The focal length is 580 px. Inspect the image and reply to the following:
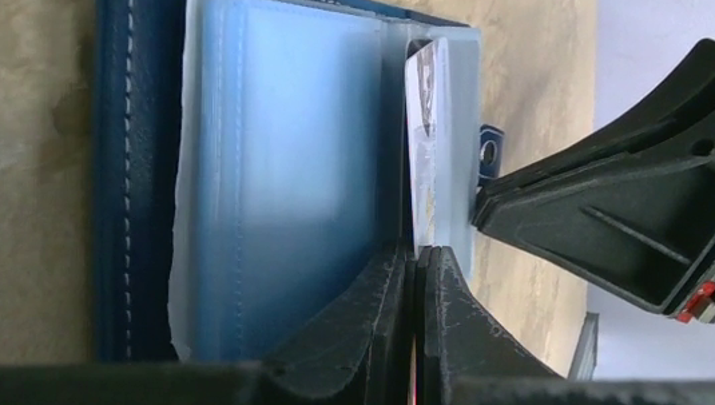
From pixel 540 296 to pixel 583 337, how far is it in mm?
290

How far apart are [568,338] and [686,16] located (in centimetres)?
33.5

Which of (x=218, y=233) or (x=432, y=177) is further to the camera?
(x=432, y=177)

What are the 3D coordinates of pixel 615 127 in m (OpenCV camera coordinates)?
(0.098, -0.028, 0.206)

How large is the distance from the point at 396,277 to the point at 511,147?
0.200 meters

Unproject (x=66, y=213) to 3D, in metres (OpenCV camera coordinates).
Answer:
(-0.042, 0.001, 0.091)

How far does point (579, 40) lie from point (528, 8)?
0.174 metres

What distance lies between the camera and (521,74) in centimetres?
29.9

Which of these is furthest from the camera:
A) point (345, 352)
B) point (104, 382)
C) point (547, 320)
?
point (547, 320)

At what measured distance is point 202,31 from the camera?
95 millimetres

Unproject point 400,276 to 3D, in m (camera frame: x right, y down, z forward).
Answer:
(0.009, 0.015, 0.116)

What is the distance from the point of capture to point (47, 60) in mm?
85

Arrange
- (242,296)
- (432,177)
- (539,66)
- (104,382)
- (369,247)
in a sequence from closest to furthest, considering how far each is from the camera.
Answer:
(104,382), (242,296), (369,247), (432,177), (539,66)

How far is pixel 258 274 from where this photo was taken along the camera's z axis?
4.29 inches

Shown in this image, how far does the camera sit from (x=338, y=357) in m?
0.080

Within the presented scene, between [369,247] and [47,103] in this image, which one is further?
[369,247]

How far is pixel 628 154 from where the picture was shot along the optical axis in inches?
7.67

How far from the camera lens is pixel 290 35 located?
0.109 m

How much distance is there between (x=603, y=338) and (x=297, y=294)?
0.687 metres

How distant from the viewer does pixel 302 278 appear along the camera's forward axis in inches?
4.66

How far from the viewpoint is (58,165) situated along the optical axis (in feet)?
0.293

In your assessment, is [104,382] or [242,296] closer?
[104,382]

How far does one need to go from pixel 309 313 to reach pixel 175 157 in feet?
0.138
